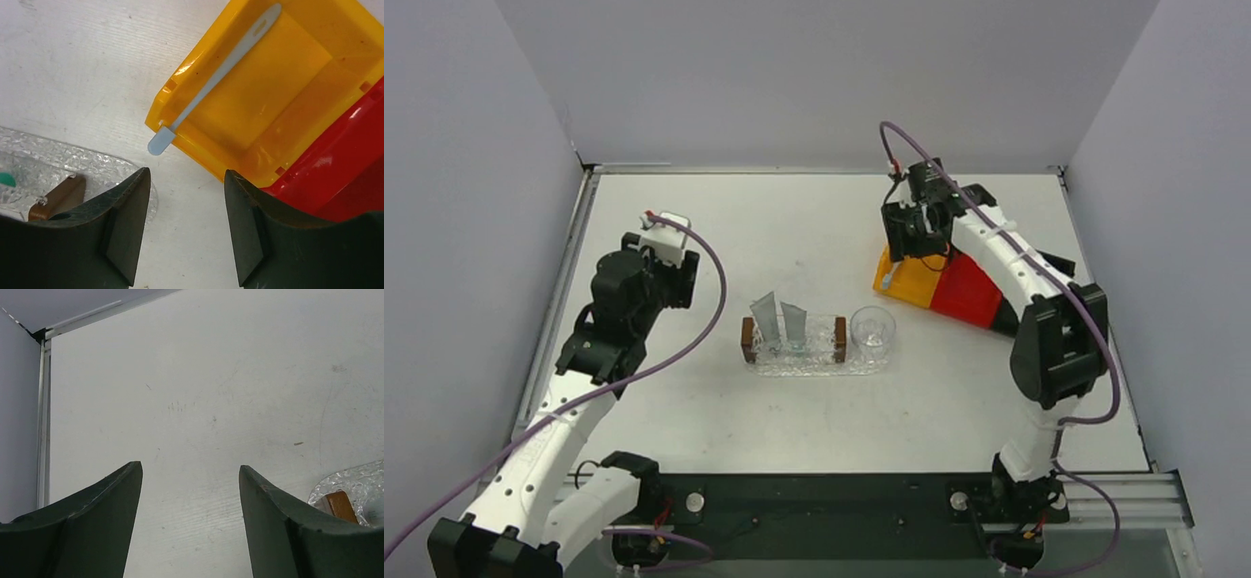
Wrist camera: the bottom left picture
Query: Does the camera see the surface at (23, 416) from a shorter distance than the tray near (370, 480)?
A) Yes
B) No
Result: B) No
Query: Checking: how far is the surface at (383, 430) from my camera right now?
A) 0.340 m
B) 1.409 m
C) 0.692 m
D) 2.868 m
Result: A) 0.340 m
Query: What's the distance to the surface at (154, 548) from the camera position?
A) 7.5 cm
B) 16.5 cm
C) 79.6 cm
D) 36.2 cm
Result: D) 36.2 cm
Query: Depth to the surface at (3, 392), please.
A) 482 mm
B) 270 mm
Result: A) 482 mm
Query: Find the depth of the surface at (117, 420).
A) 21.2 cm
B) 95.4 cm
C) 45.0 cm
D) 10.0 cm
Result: C) 45.0 cm
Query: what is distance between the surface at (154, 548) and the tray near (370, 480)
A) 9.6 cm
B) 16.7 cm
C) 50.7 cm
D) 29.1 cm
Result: D) 29.1 cm
